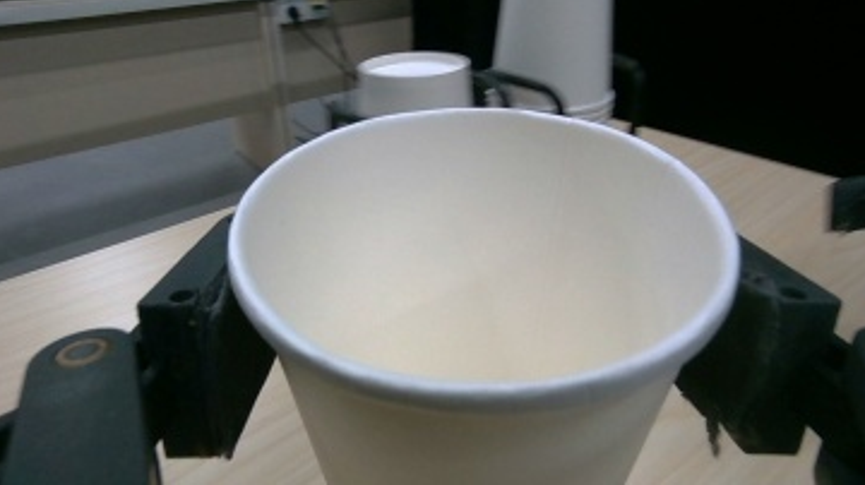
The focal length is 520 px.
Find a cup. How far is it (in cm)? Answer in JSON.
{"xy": [486, 253], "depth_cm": 10.1}
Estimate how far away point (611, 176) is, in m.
0.09
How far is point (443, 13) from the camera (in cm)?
135.6
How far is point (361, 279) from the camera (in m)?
0.10
